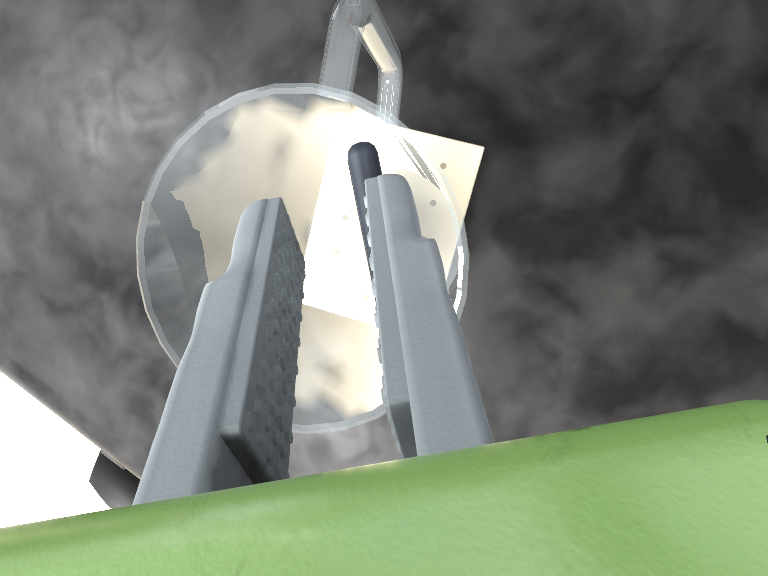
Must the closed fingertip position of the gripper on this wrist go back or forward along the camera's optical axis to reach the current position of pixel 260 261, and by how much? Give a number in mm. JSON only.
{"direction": "back", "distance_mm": 40}

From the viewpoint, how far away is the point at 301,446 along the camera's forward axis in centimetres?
33.2

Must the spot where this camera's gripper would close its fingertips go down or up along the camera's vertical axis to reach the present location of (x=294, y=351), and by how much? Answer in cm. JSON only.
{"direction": "down", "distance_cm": 4.0}

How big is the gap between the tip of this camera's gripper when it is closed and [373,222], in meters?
0.04

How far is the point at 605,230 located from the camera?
0.28 m

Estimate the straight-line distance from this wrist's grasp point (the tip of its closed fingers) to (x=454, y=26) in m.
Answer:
0.19

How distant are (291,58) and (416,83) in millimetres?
79

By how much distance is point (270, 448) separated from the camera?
8.0 cm

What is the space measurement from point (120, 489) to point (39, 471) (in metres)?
0.94

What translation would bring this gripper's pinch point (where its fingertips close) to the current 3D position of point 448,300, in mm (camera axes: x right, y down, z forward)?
(26, 29, -60)

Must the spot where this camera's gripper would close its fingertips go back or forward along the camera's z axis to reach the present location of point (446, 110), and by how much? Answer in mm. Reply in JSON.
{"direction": "forward", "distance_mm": 143}

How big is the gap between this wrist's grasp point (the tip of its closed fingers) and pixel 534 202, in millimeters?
174

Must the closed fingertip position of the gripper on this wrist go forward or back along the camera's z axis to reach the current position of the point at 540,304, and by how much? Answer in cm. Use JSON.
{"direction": "forward", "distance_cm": 14.6}

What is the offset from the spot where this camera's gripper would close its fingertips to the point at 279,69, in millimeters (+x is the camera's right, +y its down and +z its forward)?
(-49, -107, 159)

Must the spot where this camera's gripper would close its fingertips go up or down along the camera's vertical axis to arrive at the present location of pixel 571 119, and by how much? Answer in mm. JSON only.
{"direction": "up", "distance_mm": 67}

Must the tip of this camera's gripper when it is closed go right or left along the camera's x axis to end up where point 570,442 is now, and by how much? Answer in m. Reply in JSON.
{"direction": "right", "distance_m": 0.032}

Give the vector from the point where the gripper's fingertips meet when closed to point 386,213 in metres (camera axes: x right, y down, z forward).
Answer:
(0.015, 0.010, -0.035)

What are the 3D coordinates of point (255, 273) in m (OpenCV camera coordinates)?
(-0.026, -0.003, 0.100)

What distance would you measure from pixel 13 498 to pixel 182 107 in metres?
1.38

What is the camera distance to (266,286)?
0.10 meters
